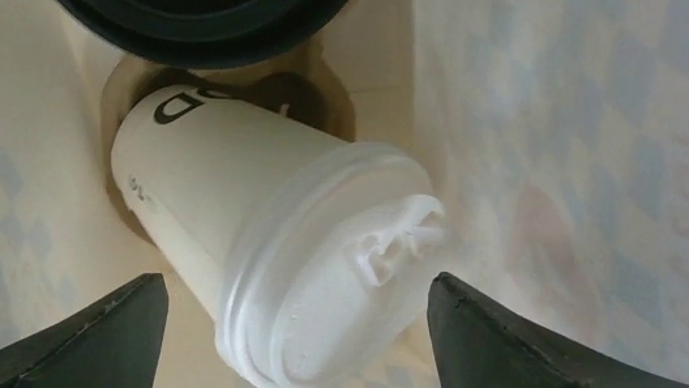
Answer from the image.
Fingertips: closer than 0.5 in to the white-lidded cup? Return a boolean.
false
